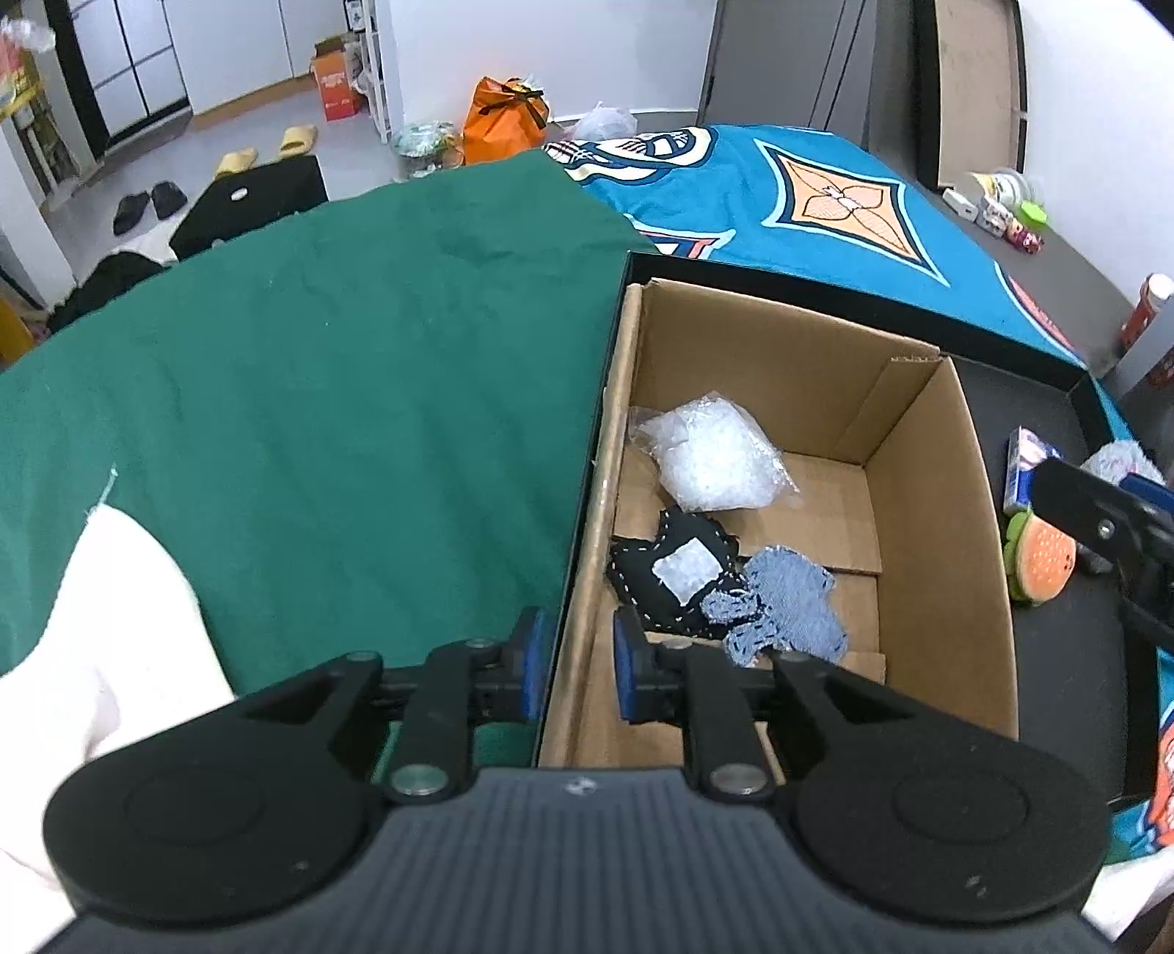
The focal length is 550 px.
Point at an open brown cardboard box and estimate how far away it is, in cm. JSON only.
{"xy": [808, 323], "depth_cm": 21.3}
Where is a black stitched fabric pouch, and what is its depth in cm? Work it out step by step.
Location: (672, 580)
Opposite edges: (656, 630), (688, 513)
Size in pixels = √((688 − 656)² + (630 − 513)²) = 121 px
True size ≈ 5.4 cm
Distance = focal length × true size ÷ size in pixels = 550 × 5.4 ÷ 121 = 24.5 cm
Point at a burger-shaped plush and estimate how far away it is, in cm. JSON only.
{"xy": [1043, 562], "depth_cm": 22.4}
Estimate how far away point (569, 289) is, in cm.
35.4
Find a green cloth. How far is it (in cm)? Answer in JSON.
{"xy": [331, 368], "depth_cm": 31.5}
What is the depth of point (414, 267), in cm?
36.5
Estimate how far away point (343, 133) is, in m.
1.353
